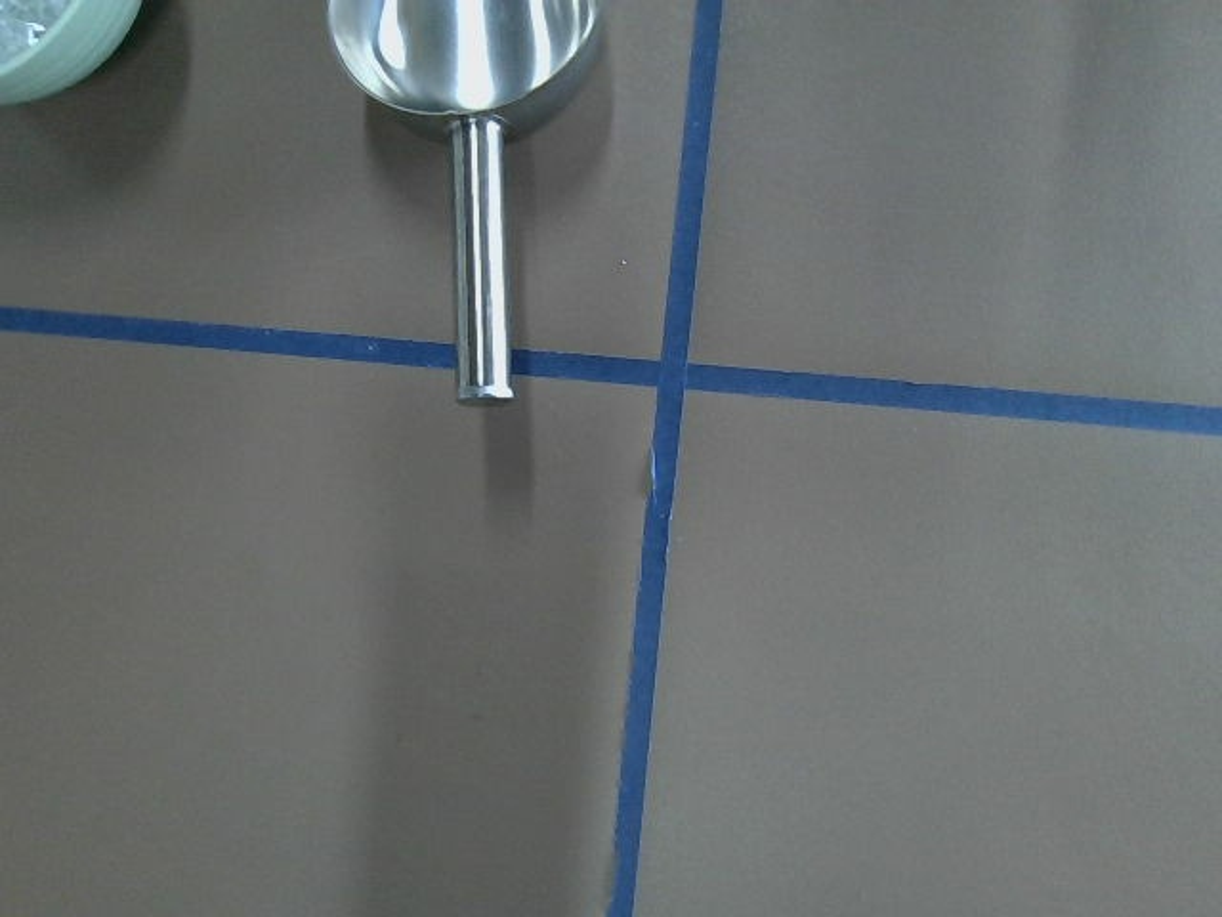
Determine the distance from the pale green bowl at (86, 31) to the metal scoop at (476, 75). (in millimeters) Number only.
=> 137
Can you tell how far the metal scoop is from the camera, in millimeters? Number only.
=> 317
